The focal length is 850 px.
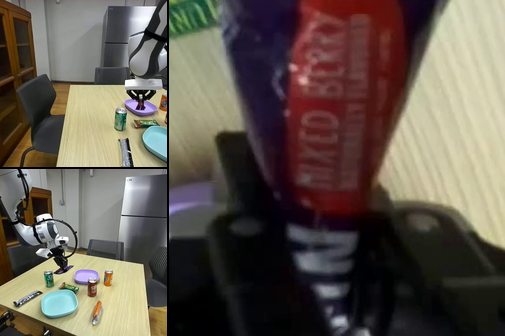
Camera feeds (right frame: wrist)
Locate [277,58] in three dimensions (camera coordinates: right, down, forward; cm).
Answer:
(-0.9, -1.6, 12.6)

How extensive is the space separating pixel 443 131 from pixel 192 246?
195 millimetres

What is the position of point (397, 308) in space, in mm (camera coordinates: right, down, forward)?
(8, 20, 132)

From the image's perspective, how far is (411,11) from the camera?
0.124 metres

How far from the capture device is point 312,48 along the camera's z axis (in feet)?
0.405

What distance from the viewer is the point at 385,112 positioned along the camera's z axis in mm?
132

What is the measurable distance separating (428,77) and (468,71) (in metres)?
0.013

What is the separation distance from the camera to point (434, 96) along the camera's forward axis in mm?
305

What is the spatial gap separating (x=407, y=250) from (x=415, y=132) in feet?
0.623

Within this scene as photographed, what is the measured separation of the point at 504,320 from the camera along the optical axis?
10.7cm

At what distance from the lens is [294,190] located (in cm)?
13.8

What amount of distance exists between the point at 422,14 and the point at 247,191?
1.53 inches

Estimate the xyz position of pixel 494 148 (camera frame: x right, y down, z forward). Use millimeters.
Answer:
(53, -7, 320)

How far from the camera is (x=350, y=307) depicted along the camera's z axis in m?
0.151

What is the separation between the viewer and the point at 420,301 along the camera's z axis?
0.392 ft

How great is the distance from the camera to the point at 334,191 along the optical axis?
13.8 cm

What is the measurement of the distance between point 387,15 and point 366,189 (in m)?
0.030
